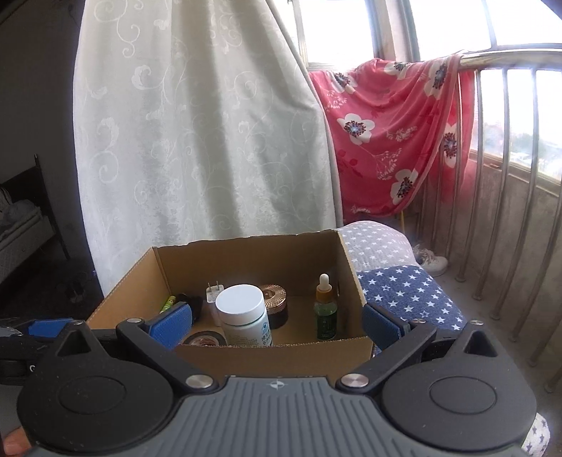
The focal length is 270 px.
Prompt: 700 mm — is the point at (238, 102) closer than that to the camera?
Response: No

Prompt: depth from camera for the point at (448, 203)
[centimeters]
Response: 114.4 cm

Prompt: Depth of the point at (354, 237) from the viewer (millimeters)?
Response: 584 mm

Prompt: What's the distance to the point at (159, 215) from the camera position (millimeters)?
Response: 666 mm

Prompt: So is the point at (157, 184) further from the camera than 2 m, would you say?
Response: No

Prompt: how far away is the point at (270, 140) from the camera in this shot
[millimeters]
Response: 1088 mm

